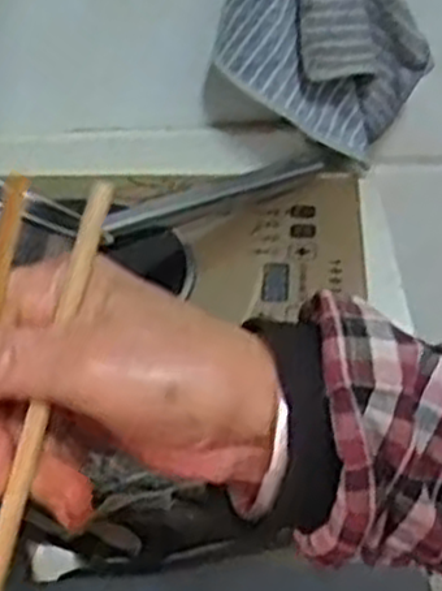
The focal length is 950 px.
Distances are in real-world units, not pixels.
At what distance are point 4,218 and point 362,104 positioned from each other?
0.687 metres

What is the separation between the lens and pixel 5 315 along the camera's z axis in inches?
12.24

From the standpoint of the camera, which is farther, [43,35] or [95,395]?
[43,35]

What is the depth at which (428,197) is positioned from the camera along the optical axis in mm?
1087

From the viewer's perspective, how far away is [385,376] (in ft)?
0.987

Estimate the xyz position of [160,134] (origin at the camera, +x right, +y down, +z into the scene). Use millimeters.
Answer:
(-66, -176, 1033)

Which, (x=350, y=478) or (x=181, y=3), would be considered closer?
(x=350, y=478)

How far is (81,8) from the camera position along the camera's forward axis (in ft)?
3.184

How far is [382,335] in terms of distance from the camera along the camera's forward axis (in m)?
0.311

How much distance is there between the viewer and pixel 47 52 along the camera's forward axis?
0.996m

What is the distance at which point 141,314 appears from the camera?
304 mm

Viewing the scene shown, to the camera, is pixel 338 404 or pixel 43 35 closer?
pixel 338 404

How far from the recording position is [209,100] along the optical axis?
100.2cm

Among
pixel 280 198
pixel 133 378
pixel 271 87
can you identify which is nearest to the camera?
pixel 133 378

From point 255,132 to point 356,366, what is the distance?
0.735 metres

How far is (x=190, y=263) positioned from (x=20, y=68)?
1.256ft

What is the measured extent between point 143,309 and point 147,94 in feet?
2.445

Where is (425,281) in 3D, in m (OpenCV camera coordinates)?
(0.253, -0.017, 1.179)

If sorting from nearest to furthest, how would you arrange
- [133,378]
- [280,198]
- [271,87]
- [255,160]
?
[133,378]
[280,198]
[271,87]
[255,160]

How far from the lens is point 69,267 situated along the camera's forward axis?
315mm

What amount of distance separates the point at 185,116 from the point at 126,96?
6.7 centimetres

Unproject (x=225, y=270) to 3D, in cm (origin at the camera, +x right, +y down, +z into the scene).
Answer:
(0.3, -2.0, 73.2)

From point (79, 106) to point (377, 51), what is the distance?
1.073 ft
